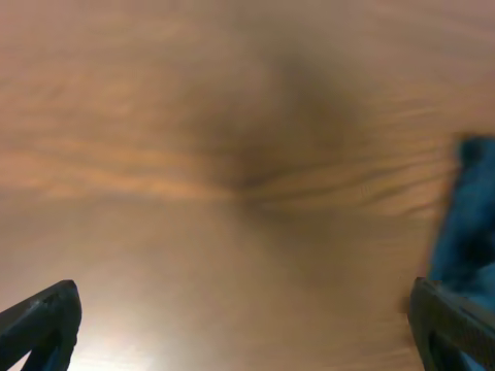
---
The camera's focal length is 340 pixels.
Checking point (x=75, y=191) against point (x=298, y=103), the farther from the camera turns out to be point (x=298, y=103).
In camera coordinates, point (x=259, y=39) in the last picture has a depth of 352 mm.
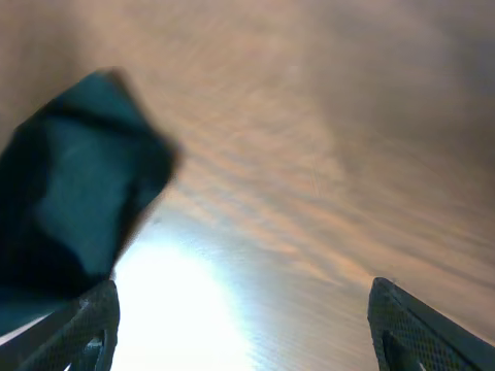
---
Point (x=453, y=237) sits 265 mm from the camera.
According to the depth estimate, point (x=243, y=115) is 289 mm from the camera.
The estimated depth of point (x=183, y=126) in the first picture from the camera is 314 mm.
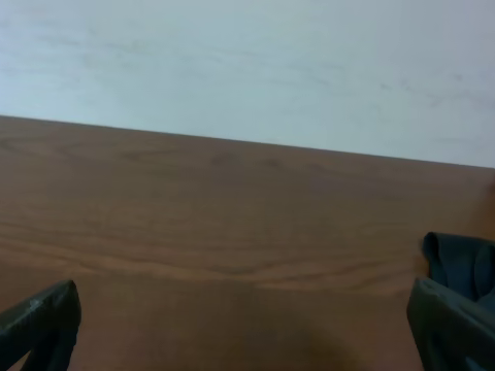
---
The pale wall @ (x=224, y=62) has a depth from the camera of 555 mm.
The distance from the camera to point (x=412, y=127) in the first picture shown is 354 mm.
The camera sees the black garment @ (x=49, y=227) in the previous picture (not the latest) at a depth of 295 mm.
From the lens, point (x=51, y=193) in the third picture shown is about 407 mm away.
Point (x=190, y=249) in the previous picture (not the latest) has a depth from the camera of 285 mm.
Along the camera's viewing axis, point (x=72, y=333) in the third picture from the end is 93 mm out.
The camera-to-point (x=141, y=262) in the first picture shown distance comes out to 278 mm.
